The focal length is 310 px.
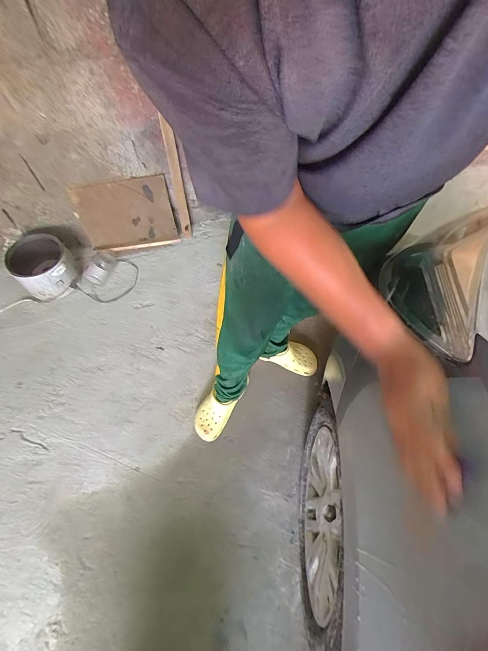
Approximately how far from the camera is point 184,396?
1.219m

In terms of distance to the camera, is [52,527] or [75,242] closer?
[52,527]

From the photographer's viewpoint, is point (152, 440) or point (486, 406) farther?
point (152, 440)

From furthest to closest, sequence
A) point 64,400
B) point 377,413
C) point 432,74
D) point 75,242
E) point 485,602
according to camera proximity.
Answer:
point 75,242, point 64,400, point 377,413, point 485,602, point 432,74

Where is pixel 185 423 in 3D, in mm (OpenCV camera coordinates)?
(-219, 369, 1165)

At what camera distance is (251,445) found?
3.706 ft

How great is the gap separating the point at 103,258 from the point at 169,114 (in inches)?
54.11

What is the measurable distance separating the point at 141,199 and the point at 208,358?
2.683 ft

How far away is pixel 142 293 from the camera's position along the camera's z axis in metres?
1.470

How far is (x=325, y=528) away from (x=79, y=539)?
0.786 meters

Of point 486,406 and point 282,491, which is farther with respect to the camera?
point 282,491

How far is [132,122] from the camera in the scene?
118.7cm

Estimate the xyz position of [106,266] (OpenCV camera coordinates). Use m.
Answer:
(-0.658, -0.282, 1.479)

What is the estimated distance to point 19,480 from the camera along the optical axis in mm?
1071

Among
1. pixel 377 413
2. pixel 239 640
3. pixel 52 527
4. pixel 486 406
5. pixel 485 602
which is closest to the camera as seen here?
pixel 485 602

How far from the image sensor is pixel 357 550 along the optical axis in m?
0.417

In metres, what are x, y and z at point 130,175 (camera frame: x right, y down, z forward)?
(-0.494, -0.654, 1.350)

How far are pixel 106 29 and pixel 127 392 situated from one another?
1.211 metres

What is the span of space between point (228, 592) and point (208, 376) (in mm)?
690

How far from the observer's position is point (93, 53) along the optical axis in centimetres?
99.1

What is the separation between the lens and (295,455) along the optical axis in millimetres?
1097

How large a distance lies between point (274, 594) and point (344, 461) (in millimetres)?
726

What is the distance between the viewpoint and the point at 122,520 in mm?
1011
